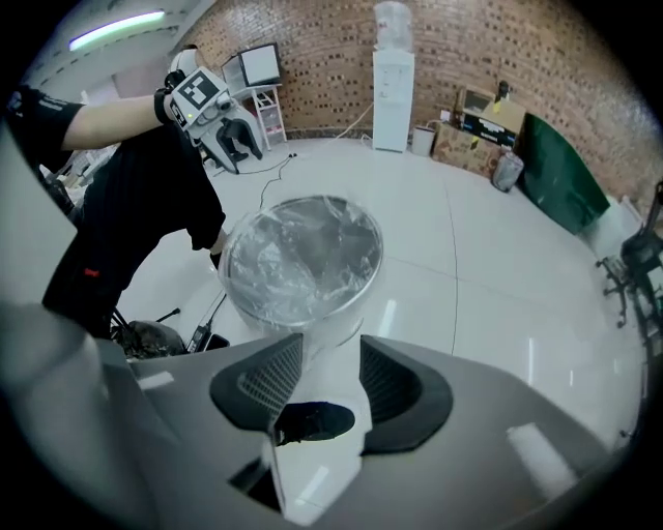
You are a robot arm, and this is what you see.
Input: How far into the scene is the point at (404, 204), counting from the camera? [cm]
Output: 73.4 centimeters
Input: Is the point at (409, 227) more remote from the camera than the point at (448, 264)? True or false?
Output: true
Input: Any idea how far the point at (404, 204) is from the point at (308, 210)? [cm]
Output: 62.8 centimeters
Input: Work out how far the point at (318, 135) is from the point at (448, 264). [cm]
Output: 207.3 centimeters
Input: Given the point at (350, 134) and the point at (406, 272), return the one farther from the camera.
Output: the point at (350, 134)
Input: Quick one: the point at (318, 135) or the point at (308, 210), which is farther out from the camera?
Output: the point at (318, 135)
